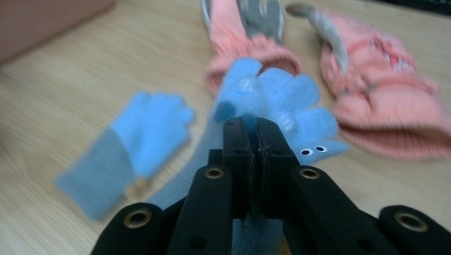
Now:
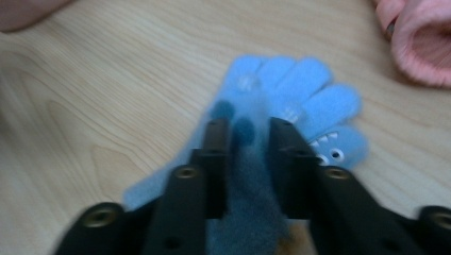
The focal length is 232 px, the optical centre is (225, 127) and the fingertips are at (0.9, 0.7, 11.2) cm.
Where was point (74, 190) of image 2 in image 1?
[8, 179]
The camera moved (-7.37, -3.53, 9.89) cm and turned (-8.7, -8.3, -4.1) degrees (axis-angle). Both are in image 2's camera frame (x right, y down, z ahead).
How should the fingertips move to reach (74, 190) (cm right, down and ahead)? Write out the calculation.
Same point in image 1: (8, 179)
Lens distortion: small
Without the rotation = (8, 179) rotated by (8.7, 8.3, 4.1) degrees = (65, 127)
Disparity in y = 127 - 190 = -63 px
Pixels from centre = 127 - 127 = 0 px
Depth = (focal length * move down - pixels from centre * move ahead) / disparity = (232 * (-3.53) - 0 * 9.89) / (-63) = (-818.96 - 0) / (-63) = -818.96 / (-63) = 13.0 cm
Right of the camera = (x - centre x) * depth / focal length = (74 - 225) * 13.0 / 232 = -8.5 cm
Down from the camera = (y - centre y) * depth / focal length = (190 - 127) * 13.0 / 232 = 3.5 cm
From the fingertips = (right, down, depth) - fingertips = (-8.5, 3.5, 13.0) - (0.9, 0.7, 11.2) = (-9.4, 2.8, 1.8) cm
Would the fingertips close on that exact spot? no
